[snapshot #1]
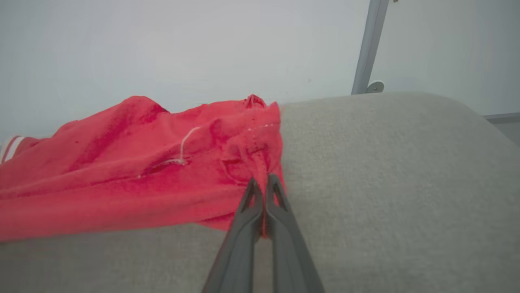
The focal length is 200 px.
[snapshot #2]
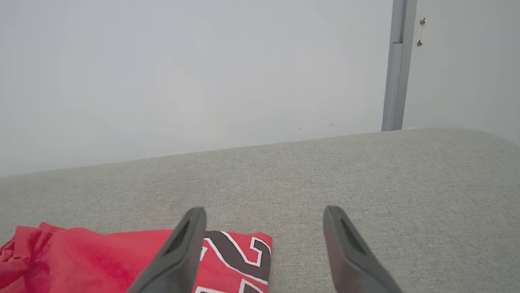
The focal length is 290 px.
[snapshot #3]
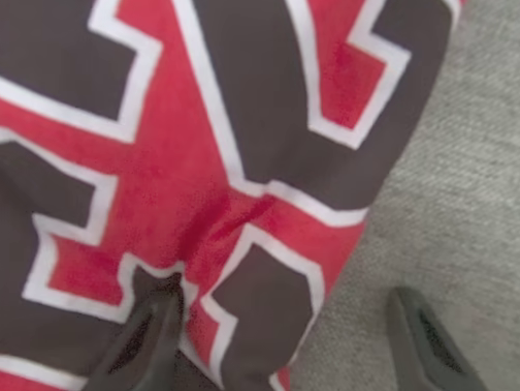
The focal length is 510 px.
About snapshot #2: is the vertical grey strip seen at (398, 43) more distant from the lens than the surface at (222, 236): yes
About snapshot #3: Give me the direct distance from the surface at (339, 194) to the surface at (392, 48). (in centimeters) That's roughly 2.5 centimeters.
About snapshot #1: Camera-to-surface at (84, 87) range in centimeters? That's 43.6 centimeters.
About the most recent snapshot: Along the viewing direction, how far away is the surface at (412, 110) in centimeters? 8.1 centimeters or so.
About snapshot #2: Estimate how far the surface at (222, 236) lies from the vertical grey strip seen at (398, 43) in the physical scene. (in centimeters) Straight line: 50.8 centimeters.
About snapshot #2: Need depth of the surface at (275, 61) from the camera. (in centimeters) Roughly 54.6 centimeters from the viewpoint.
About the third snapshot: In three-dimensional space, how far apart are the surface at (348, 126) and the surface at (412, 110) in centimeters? Approximately 1.1 centimeters.
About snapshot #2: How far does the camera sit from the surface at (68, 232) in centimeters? It's about 22.1 centimeters away.
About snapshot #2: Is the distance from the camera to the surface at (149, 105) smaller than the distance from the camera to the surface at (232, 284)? no
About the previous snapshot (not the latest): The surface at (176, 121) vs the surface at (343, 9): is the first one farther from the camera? yes
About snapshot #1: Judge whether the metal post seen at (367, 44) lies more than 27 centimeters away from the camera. yes
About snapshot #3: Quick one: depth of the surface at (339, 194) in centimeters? Roughly 8.2 centimeters from the viewpoint.
